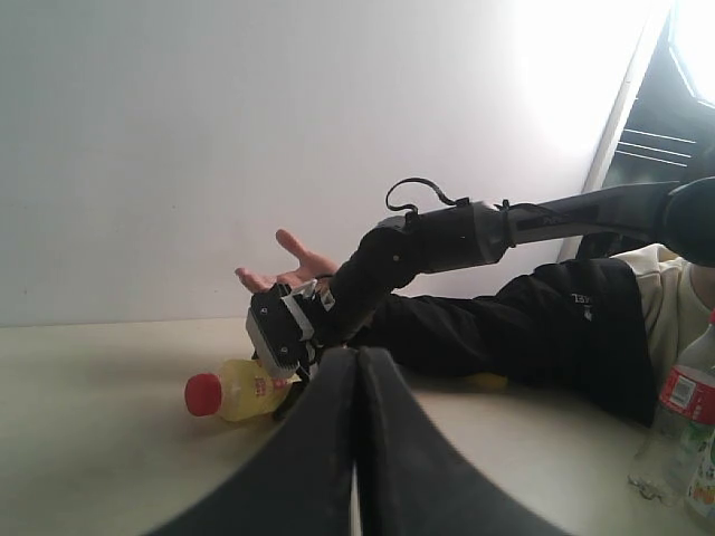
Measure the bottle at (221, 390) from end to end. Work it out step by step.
Actual size ≈ 10.7 cm
Edge pixels: (184, 390), (288, 390)
Size in pixels = 288 - 184 = 104 px
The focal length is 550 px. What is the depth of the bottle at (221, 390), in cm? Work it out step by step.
Depth = focal length · actual size / size in pixels = 550 · 10.7 / 104 = 56.6 cm
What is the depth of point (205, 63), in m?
0.69
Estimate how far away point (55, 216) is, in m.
0.65
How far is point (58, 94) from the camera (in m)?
0.61
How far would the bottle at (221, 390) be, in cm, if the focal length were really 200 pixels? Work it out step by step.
Depth = focal length · actual size / size in pixels = 200 · 10.7 / 104 = 20.6 cm
